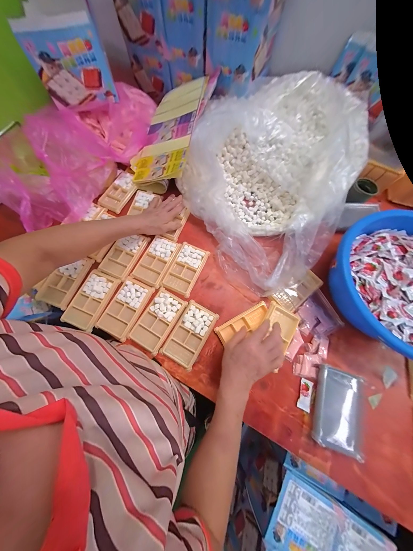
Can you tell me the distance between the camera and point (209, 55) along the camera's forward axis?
1.606ft

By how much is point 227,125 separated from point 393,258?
0.538m

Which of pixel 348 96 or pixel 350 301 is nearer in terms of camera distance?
pixel 350 301

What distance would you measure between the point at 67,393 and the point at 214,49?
0.808 metres

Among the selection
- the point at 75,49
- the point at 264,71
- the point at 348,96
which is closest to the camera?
the point at 75,49

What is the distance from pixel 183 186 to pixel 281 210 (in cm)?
29.4

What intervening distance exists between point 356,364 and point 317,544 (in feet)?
1.269

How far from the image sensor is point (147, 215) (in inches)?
17.82

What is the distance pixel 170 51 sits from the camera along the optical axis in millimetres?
546

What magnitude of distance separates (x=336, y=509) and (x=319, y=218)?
2.201ft

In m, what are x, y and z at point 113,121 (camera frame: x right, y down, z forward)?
(-0.292, -0.482, 0.544)

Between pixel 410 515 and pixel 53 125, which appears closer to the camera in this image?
pixel 410 515

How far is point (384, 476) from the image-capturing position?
333 millimetres

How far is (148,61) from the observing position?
0.601m

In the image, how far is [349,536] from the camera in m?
0.397

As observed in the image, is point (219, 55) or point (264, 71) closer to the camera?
point (219, 55)

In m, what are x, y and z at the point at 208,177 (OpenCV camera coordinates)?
(0.006, -0.251, 0.443)

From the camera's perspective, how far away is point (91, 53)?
441 mm

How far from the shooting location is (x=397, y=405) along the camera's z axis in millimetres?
373

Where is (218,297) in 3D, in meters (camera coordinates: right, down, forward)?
(0.029, 0.056, 0.442)

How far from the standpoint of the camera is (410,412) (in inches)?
14.51

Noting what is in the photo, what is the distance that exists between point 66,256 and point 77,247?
2.7 centimetres

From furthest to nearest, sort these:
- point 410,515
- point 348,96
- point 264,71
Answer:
point 264,71
point 348,96
point 410,515
